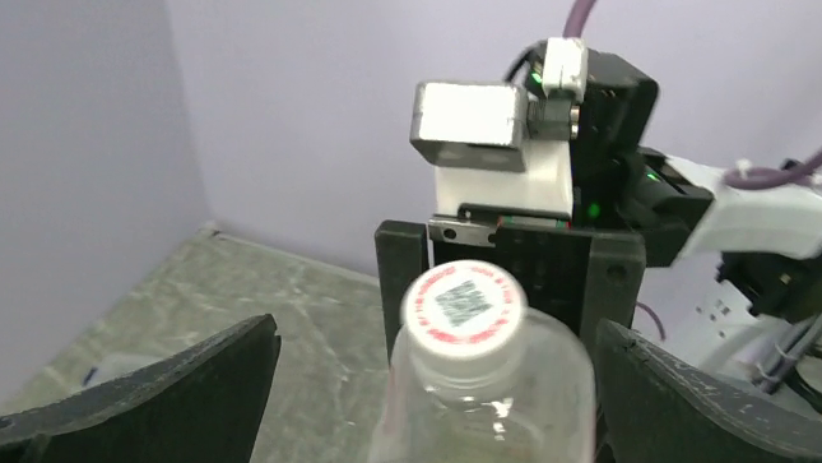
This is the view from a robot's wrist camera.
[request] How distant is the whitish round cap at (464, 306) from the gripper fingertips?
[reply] ~2.0 cm
